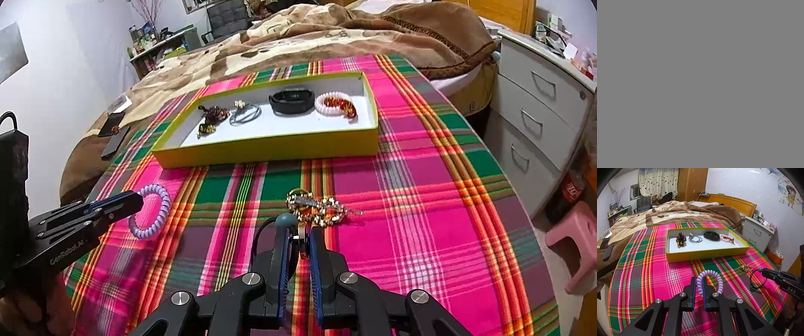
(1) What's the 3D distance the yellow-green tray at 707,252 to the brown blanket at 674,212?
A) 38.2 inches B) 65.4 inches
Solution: A
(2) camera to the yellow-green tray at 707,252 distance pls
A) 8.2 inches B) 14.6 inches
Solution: A
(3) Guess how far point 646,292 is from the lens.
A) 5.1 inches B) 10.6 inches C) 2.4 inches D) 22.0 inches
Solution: A
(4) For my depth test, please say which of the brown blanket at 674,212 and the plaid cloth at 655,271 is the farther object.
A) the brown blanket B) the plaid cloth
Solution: A
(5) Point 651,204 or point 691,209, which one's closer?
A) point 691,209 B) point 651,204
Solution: A
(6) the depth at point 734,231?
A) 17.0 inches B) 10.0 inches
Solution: A
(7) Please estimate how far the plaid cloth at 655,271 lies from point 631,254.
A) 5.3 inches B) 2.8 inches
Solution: A
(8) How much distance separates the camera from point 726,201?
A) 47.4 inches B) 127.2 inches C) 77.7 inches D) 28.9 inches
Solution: A
